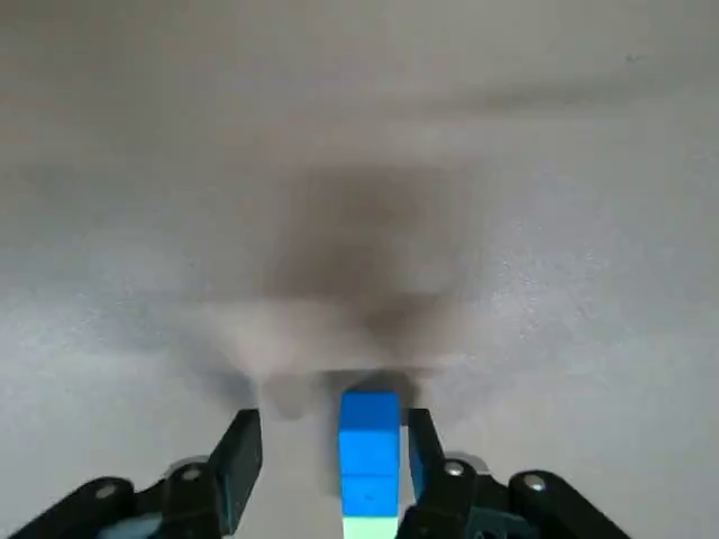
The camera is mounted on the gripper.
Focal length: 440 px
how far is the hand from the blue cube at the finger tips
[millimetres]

28 mm.

